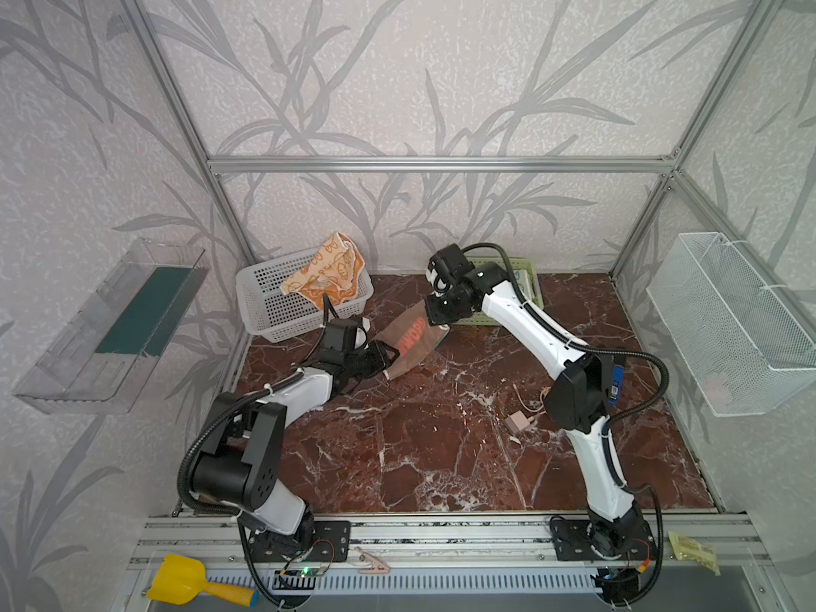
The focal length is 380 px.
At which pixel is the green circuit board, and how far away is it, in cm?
(304, 572), 72.5 cm
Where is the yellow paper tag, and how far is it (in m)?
(685, 549), 0.735 m
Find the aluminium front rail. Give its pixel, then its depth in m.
(374, 542), 0.771 m
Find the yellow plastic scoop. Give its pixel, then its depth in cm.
(179, 579), 71.9 cm
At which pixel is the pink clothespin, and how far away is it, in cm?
(381, 568), 72.0 cm
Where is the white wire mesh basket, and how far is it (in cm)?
(729, 350), 80.7 cm
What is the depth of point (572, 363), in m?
0.555
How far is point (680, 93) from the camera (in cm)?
86.1
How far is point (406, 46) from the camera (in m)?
0.793
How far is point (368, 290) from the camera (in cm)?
107.7
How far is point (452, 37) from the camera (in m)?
0.782
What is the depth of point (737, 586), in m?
0.720
